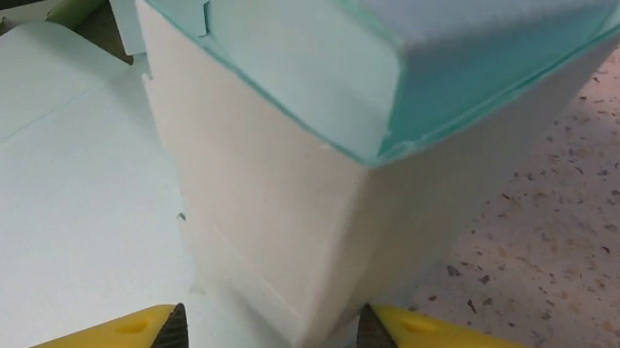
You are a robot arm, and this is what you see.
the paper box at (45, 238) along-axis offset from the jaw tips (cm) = 7
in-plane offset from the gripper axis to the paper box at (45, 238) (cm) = left by 9 / down by 3
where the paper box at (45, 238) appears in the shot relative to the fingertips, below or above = above
